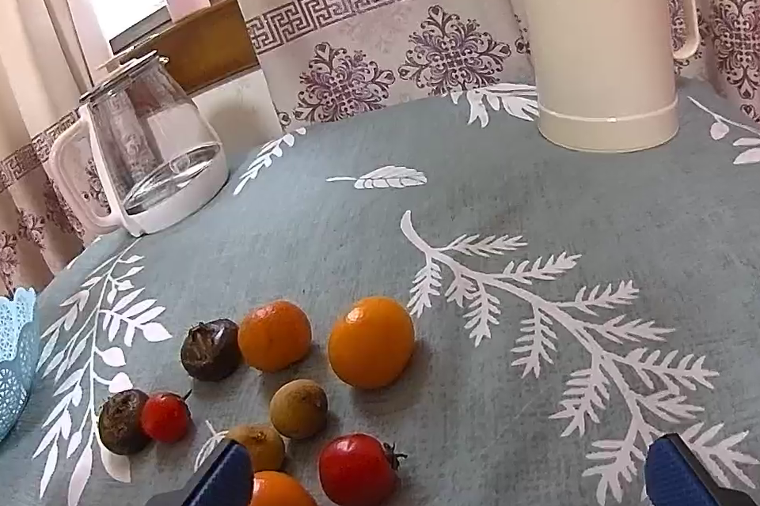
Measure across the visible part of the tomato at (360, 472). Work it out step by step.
Real size ≈ 3.1 cm
Endpoints: (317, 461), (397, 483)
Size in pixels = sqrt((397 - 317)^2 + (483 - 461)^2) = 83 px
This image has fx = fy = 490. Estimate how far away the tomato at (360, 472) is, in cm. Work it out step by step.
Depth = focal length * real size / size in pixels = 490 * 3.1 / 83 = 18.3 cm
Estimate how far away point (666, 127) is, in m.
0.353
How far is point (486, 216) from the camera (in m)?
0.316
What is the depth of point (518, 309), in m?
0.245
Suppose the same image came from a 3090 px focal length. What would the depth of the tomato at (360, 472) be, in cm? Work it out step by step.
Depth = focal length * real size / size in pixels = 3090 * 3.1 / 83 = 115.4 cm
